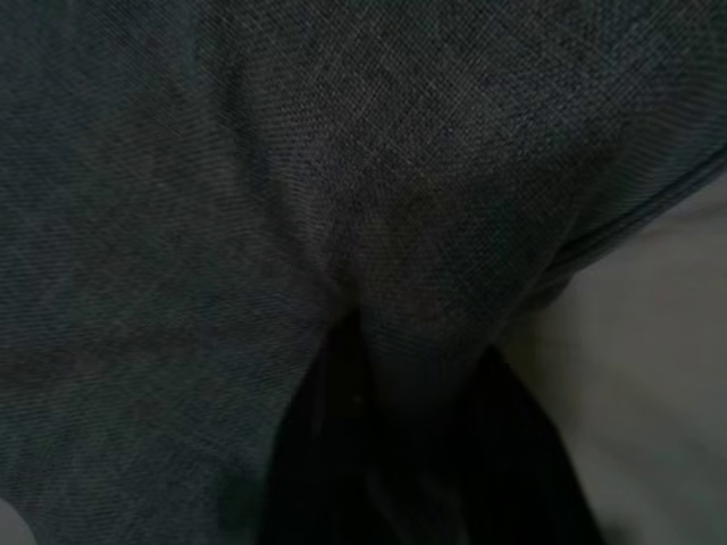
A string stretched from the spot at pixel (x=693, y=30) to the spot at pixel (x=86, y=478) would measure 13 cm.
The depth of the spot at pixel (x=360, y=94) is 7 cm.
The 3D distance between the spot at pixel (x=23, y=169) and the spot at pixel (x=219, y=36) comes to 5 cm.
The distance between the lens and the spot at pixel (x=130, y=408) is 10 cm.
